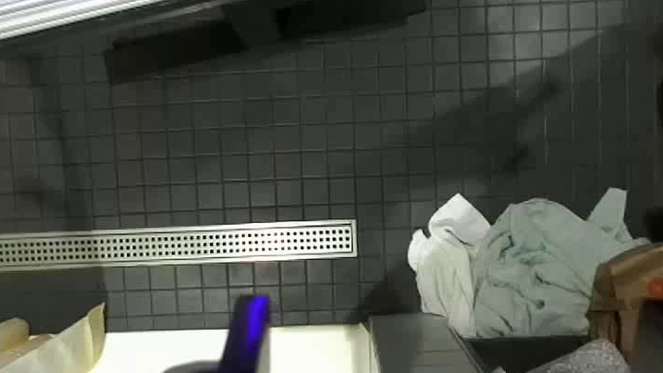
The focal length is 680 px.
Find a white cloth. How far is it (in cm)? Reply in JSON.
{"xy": [441, 254], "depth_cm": 131.2}
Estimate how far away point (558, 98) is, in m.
1.30
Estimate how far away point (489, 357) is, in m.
1.21
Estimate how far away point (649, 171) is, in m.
1.31
